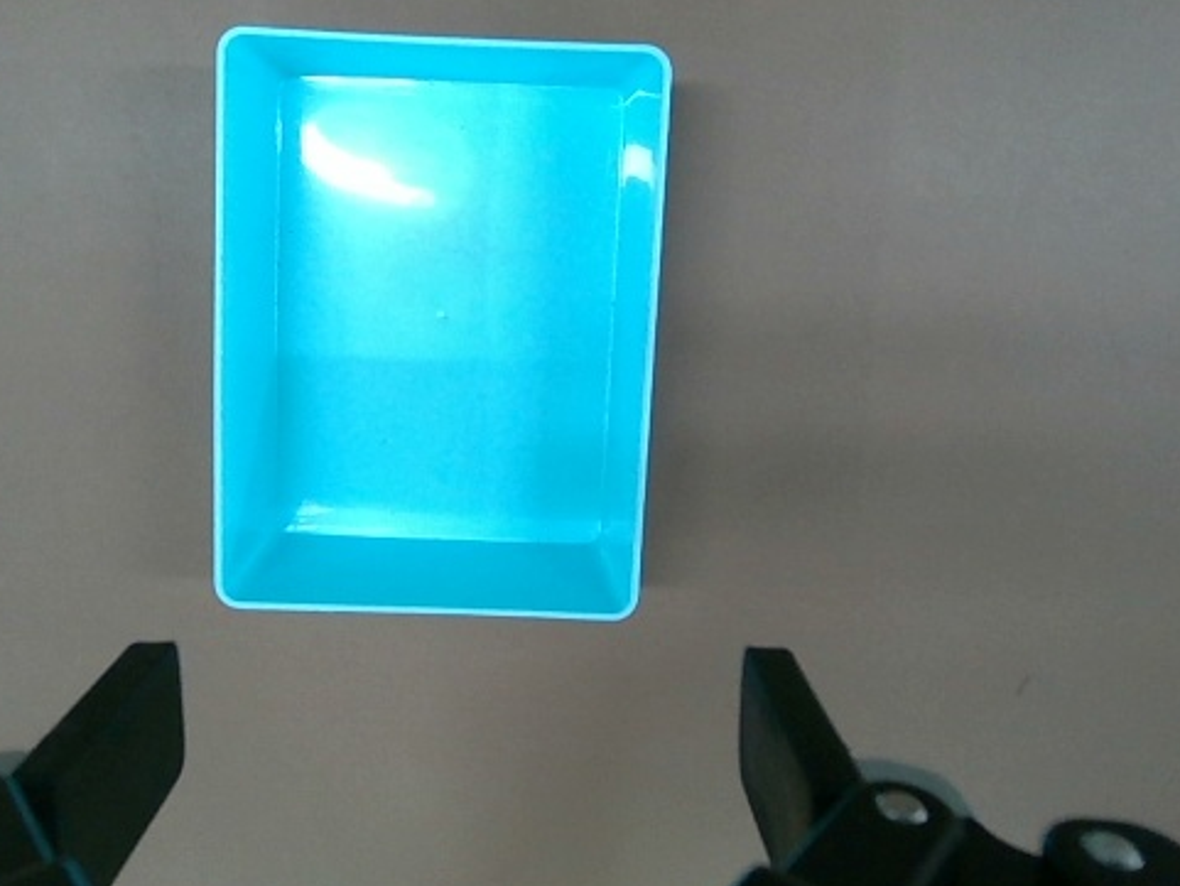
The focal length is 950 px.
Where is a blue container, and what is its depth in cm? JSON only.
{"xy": [445, 202], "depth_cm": 61.4}
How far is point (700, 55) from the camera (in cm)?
60.6
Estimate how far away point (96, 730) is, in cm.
12.2
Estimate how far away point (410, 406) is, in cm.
63.1
